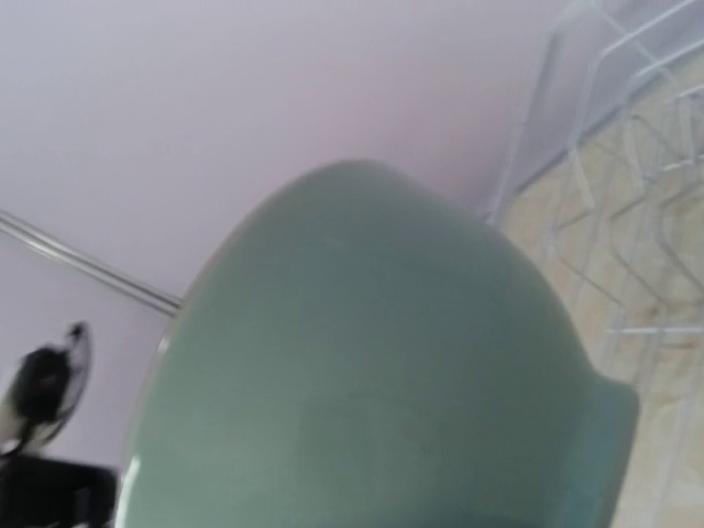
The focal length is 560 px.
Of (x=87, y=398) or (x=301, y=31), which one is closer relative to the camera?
(x=301, y=31)

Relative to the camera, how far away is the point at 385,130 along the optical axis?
22.92 inches

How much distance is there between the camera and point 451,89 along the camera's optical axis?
0.517m

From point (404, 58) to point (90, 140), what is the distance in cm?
45.7

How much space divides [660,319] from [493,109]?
0.931 feet

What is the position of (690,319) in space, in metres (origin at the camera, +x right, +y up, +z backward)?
(0.194, -0.031, -0.287)

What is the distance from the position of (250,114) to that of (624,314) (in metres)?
0.442

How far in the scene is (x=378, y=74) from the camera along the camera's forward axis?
20.64 inches

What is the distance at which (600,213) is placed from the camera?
41.1 cm

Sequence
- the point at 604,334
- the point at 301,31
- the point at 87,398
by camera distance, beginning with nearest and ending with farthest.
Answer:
the point at 604,334 → the point at 301,31 → the point at 87,398

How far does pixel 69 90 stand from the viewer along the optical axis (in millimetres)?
648

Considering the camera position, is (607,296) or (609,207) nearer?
(607,296)

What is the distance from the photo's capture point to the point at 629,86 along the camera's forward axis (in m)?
0.452

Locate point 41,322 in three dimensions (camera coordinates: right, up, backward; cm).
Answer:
(-54.0, -10.4, -91.7)

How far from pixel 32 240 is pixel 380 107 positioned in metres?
0.736

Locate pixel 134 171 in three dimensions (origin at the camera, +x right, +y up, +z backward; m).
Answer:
(-0.295, 0.130, -0.749)

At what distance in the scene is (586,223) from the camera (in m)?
0.422

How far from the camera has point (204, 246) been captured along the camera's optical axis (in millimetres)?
862

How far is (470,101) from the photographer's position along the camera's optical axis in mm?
522

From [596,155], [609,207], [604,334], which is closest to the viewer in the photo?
[604,334]

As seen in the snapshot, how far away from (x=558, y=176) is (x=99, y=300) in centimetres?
82.7

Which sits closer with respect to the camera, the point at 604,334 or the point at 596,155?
the point at 604,334

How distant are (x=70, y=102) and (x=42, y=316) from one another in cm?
43.7
